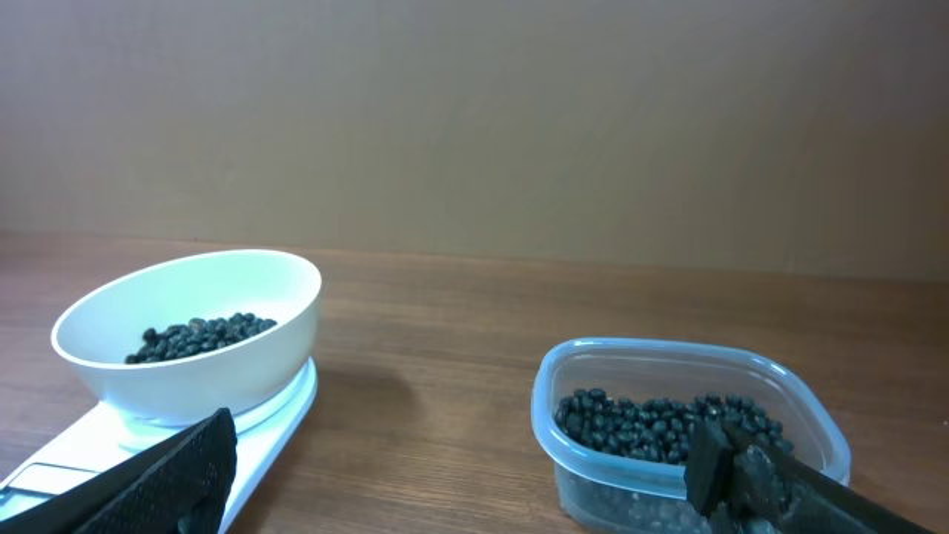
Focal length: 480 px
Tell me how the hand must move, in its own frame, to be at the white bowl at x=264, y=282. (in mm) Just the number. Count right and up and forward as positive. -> [-178, -112, 295]
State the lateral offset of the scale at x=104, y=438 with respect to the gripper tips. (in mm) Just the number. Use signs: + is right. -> -248
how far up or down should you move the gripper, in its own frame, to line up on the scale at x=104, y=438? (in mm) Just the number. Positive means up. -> -169
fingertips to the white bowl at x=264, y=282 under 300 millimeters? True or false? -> false
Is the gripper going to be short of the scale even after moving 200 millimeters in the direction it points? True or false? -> false
